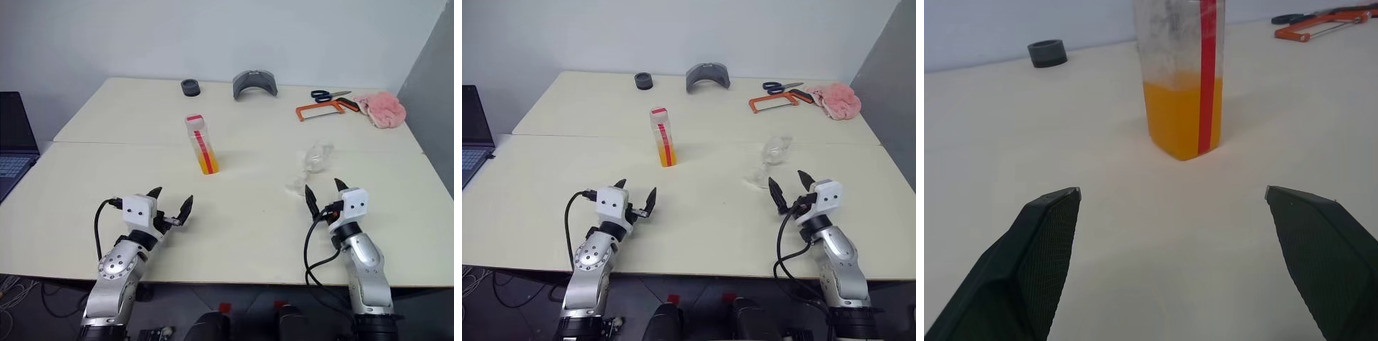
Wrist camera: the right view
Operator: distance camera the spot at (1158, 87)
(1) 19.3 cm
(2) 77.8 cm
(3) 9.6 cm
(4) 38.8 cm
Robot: 1
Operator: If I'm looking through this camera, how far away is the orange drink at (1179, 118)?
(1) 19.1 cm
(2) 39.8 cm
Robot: 1
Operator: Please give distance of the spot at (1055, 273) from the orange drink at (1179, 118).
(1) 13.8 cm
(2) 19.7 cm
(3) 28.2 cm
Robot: 1
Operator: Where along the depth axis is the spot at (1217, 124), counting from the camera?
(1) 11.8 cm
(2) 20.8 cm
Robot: 2
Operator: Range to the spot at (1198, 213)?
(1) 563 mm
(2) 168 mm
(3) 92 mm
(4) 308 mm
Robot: 2
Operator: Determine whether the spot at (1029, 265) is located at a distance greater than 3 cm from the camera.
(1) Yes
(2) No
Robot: 1
